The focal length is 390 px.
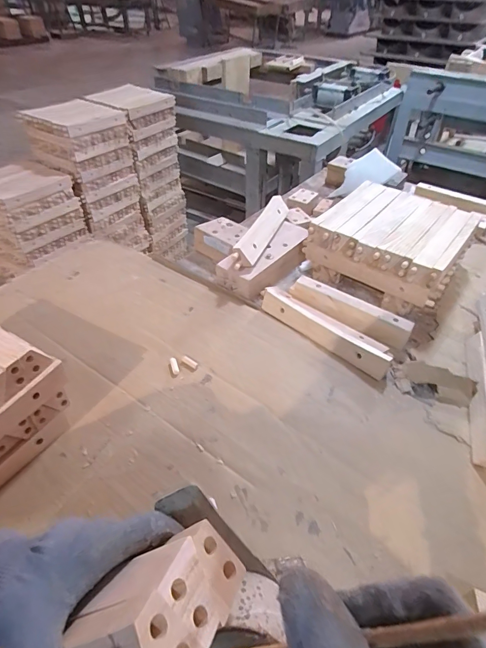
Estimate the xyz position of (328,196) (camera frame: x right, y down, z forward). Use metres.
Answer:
(0.241, -0.360, 1.092)

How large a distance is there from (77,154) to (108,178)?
0.522ft

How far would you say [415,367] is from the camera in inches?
23.92

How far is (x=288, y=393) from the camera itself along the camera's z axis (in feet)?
1.966

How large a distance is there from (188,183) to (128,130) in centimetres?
90.0

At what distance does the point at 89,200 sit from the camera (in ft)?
4.764

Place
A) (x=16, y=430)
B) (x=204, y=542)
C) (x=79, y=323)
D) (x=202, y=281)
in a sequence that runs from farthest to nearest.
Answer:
(x=202, y=281) → (x=79, y=323) → (x=16, y=430) → (x=204, y=542)

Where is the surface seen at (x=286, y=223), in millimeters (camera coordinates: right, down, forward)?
(98, -228, 878)

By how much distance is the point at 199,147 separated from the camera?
244.5cm

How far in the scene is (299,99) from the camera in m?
1.973

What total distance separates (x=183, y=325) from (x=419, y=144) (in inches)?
97.63

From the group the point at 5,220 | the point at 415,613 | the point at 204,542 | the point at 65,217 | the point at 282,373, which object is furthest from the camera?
the point at 65,217

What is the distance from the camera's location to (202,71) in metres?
2.300

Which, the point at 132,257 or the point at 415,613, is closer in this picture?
the point at 415,613

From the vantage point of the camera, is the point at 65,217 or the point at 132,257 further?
the point at 65,217

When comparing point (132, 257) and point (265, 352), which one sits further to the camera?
point (132, 257)

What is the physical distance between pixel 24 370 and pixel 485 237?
101.7 centimetres

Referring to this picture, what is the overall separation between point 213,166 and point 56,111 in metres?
1.010

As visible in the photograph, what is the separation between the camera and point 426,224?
0.774 m

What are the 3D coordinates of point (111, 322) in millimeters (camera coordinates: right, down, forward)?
(-243, -3, 713)

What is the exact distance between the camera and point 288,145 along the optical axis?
1808mm

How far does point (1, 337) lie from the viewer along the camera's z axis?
46.7 centimetres

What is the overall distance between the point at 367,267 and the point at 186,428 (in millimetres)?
443
